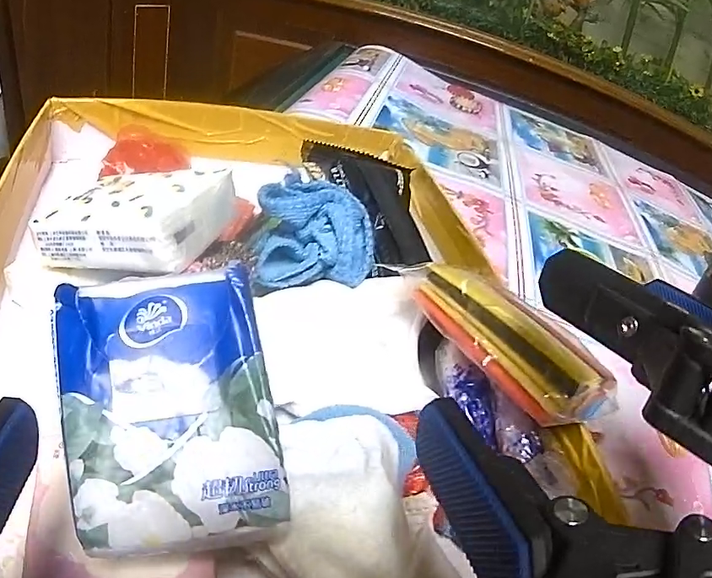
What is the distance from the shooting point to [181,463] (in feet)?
0.382

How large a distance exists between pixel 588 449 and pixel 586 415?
0.016 m

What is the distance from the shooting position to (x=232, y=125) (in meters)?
0.307

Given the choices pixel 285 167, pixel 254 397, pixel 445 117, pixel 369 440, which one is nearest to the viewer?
pixel 254 397

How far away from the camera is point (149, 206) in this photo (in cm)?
16.8

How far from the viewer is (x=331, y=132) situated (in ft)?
1.085

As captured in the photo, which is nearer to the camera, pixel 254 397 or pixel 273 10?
pixel 254 397

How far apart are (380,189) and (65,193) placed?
177 millimetres

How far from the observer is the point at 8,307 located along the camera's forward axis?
0.622ft

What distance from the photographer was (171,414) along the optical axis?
0.394 feet

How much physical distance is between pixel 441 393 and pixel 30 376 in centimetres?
16.4

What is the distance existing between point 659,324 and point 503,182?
36.2cm

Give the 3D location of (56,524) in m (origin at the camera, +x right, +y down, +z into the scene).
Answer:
(-0.081, 0.070, 0.119)

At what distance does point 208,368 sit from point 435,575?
0.089 meters

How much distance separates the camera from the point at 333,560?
12.6cm

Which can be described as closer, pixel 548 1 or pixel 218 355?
pixel 218 355

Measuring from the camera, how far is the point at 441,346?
0.723ft

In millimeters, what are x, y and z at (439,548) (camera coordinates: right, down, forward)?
(30, 80, 147)

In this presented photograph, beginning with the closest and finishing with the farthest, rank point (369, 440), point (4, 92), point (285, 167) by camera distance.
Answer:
point (369, 440) → point (285, 167) → point (4, 92)

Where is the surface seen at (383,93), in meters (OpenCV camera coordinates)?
(0.036, -0.204, 0.526)

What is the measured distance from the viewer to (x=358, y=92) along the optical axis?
50.2 centimetres

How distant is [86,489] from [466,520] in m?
0.088

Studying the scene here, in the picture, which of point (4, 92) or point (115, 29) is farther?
point (115, 29)
